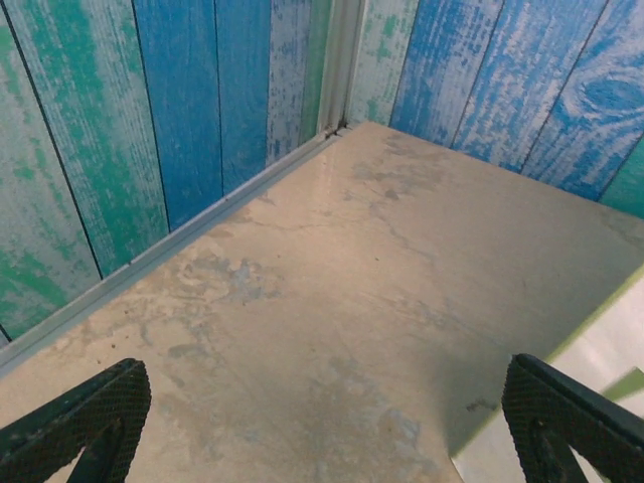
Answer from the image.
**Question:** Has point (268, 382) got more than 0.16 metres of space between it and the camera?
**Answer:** Yes

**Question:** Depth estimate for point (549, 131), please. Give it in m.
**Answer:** It's 0.468 metres away.

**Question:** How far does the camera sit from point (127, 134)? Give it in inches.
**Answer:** Approximately 12.2 inches.

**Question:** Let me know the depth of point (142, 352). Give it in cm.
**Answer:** Looks like 25.8 centimetres.

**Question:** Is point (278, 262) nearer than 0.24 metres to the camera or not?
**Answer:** No

